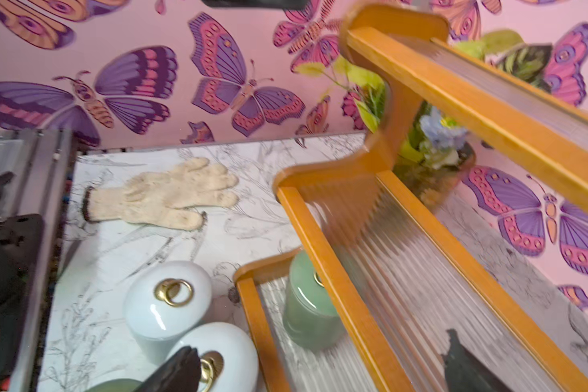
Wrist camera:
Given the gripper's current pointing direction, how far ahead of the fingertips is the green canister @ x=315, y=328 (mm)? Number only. 127
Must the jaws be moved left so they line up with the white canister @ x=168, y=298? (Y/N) Y.
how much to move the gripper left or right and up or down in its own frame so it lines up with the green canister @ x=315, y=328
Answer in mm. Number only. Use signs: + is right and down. [-7, 131]
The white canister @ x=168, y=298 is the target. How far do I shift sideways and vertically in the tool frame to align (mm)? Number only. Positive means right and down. [-136, 85]
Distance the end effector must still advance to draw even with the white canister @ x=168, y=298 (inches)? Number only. 4.6
